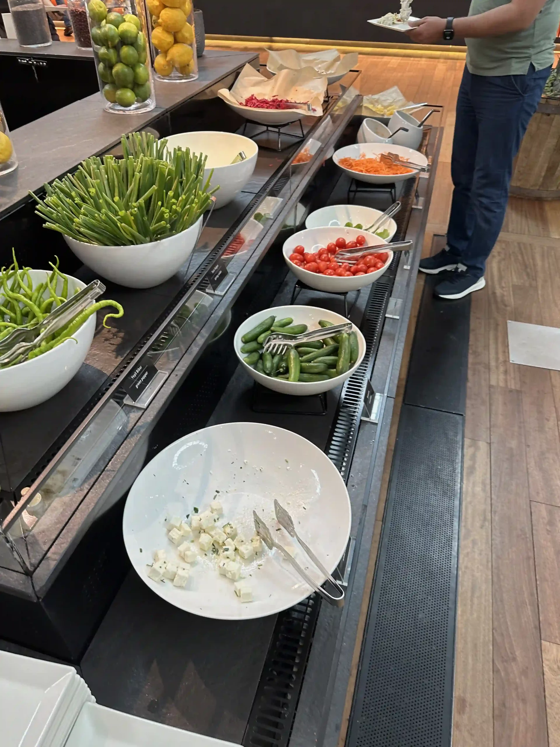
- If I'm looking through this camera, how far away is the metal tong at [287, 555]? Roughly is fine.
- 4 feet
- Distance, the metal tong at [287, 555] to the bowl of cherry tomato at [325, 262]? Roughly is fine.
- 3 feet
- Determine whether point [242, 389] is positioned farther from the camera than the white serving bowl at [241, 495]. Reply YES or NO.
- YES
- Judging by depth only, is the bowl of cherry tomato at [325, 262] nearer to the viewer than point [172, 66]? Reply YES or NO.
- YES
